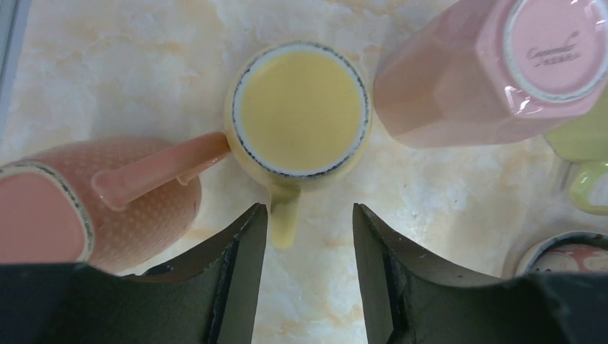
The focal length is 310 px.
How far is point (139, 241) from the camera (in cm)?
14.9
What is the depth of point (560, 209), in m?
0.243
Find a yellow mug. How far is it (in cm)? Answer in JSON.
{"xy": [298, 107], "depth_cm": 12.4}
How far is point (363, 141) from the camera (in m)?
0.128
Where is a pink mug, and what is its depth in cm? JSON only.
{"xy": [100, 196], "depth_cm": 12.7}
